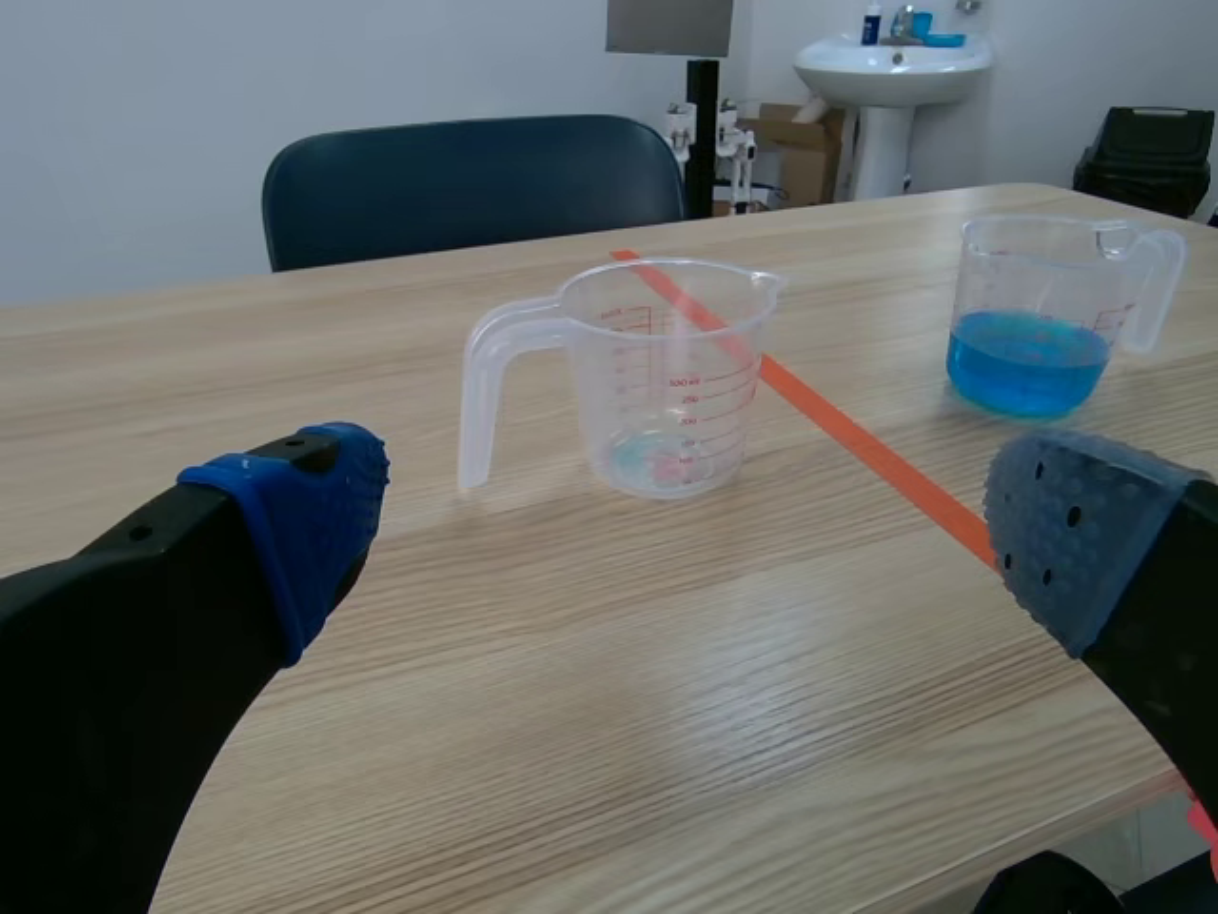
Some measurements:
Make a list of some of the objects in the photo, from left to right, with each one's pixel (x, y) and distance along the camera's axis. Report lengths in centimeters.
- dark blue chair: [366, 195]; 74.9 cm
- clear plastic measuring cup: [665, 353]; 28.6 cm
- cardboard box: [809, 153]; 197.9 cm
- white pedestal sink: [887, 84]; 181.6 cm
- clear plastic measuring cup: [1043, 303]; 36.5 cm
- black trash bin: [1150, 158]; 219.3 cm

